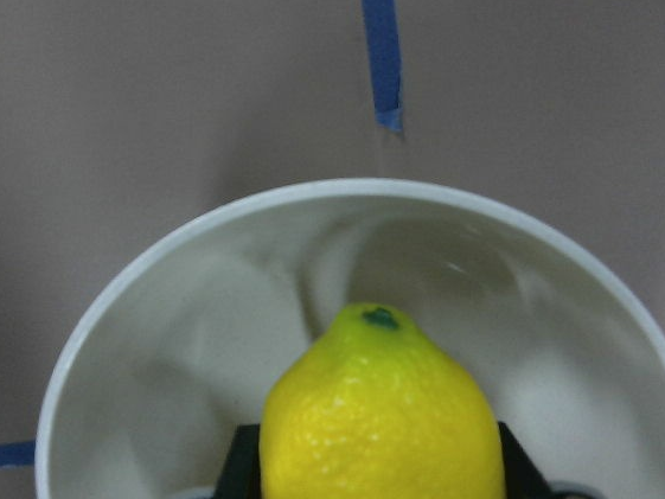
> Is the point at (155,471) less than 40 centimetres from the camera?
Yes.
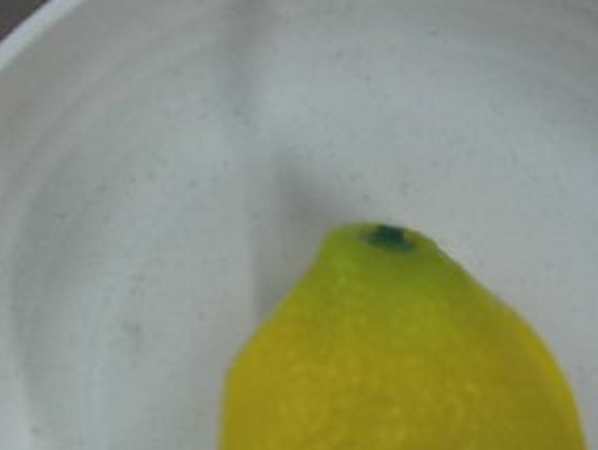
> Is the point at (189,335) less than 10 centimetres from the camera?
No.
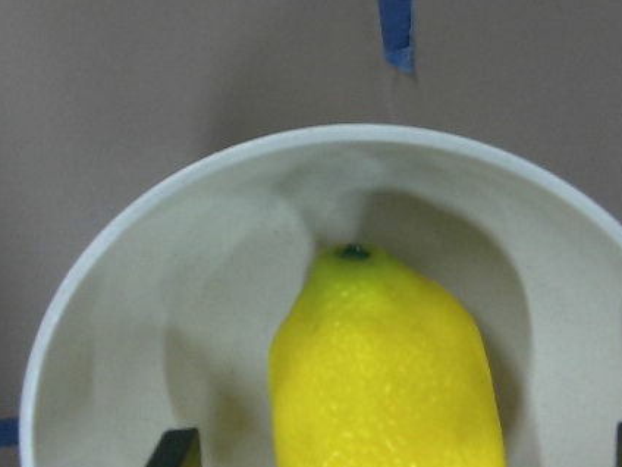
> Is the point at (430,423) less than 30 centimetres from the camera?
Yes.
